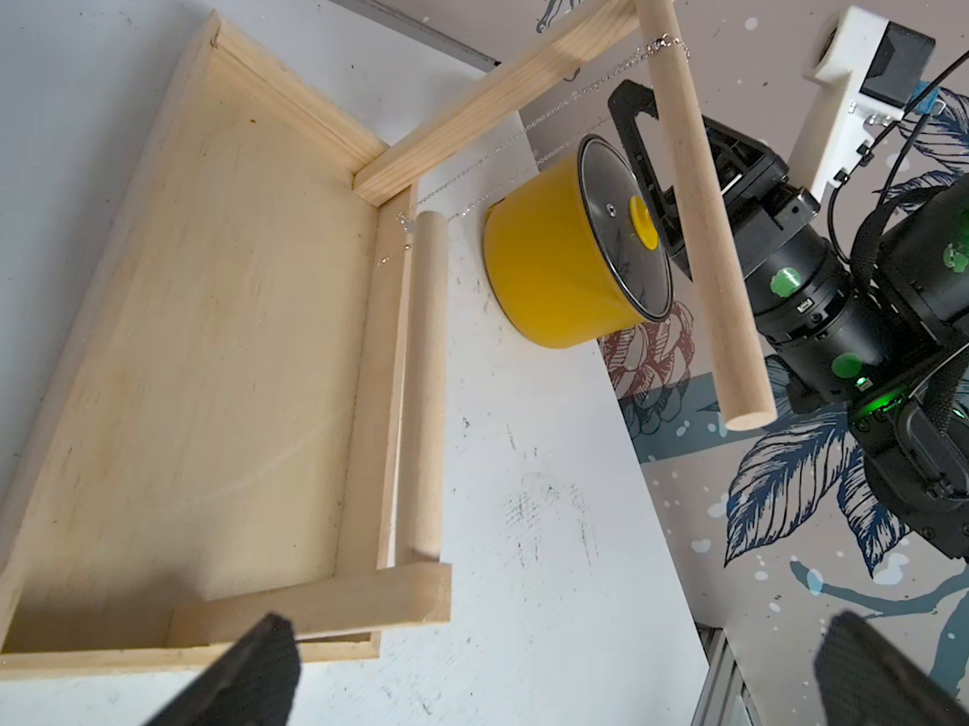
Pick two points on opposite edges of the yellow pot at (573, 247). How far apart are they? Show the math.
True size ≈ 14.6 cm
Edges: (539, 174), (607, 334)
Size in pixels = √((607 − 539)² + (334 − 174)²) = 174 px
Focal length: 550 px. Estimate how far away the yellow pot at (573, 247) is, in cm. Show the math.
Depth = focal length × true size ÷ size in pixels = 550 × 14.6 ÷ 174 = 46.1 cm
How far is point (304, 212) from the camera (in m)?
0.354
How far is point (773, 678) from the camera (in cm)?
68.6
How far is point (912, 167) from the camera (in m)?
0.526
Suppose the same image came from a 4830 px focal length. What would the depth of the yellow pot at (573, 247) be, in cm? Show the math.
Depth = focal length × true size ÷ size in pixels = 4830 × 14.6 ÷ 174 = 405.3 cm
